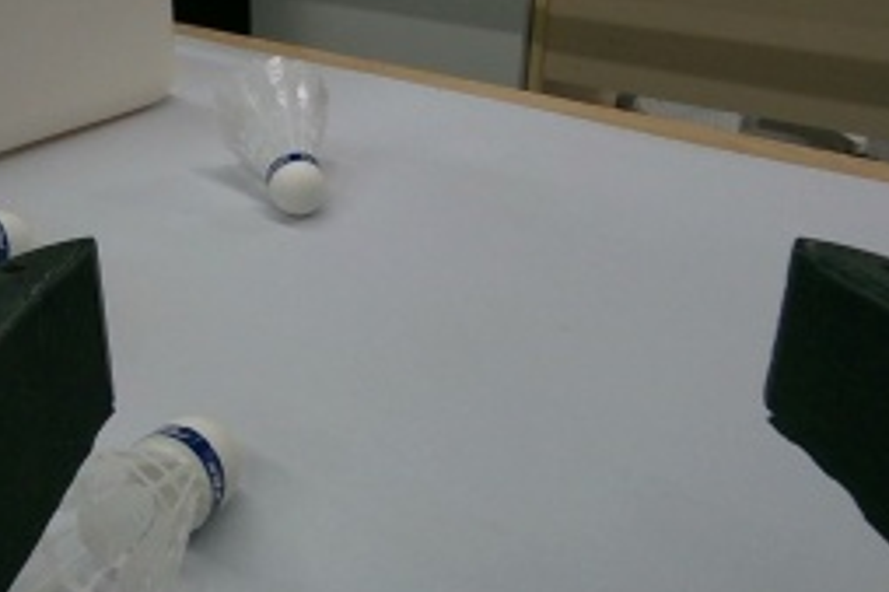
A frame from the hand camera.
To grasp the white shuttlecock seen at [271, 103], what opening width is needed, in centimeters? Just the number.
4.8
